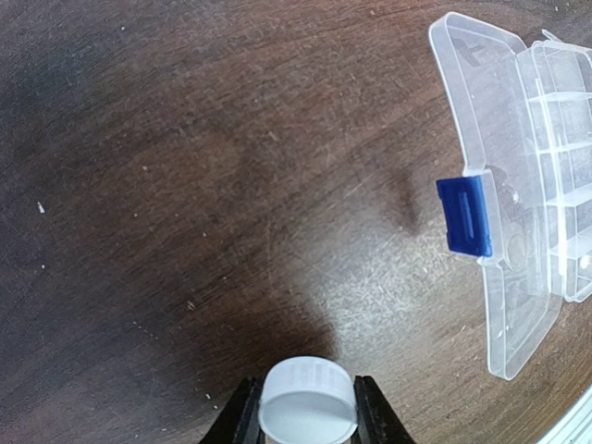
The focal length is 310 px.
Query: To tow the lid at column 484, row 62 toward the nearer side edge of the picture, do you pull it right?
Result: yes
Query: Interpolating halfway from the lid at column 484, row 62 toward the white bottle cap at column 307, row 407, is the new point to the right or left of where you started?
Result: left
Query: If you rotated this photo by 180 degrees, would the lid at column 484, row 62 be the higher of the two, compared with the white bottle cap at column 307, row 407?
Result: no
